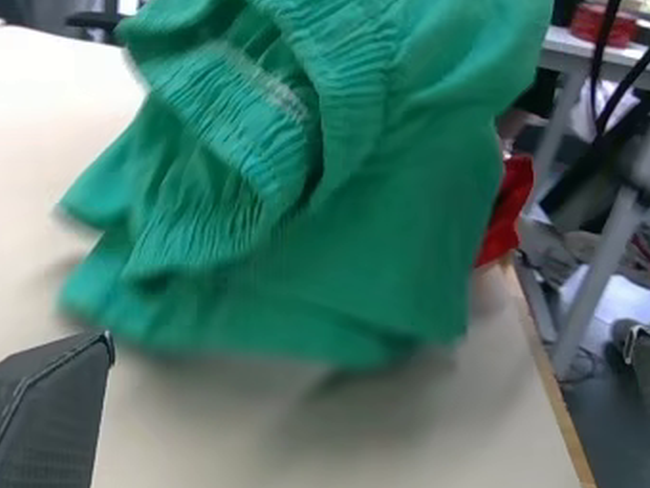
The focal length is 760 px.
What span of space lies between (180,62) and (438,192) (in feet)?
0.342

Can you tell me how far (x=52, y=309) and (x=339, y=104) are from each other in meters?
0.159

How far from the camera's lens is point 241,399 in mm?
287

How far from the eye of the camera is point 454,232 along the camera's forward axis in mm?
284

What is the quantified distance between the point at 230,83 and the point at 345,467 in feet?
0.459

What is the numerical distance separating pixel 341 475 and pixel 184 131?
13.7 cm

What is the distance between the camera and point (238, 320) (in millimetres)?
274

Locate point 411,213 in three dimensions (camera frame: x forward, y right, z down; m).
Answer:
(0.270, 0.030, -0.010)

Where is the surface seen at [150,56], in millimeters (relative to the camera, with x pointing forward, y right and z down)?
(290, -67, -71)

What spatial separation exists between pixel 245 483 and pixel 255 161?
0.107m

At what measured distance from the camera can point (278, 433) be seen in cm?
27.5

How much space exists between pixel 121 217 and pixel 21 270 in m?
0.062

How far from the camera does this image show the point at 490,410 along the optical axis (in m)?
0.314

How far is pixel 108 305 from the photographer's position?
0.294 meters

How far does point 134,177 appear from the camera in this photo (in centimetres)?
30.7

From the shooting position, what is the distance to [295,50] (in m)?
0.240

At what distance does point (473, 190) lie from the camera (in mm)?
285

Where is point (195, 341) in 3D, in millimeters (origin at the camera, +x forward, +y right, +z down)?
(276, -48, 36)
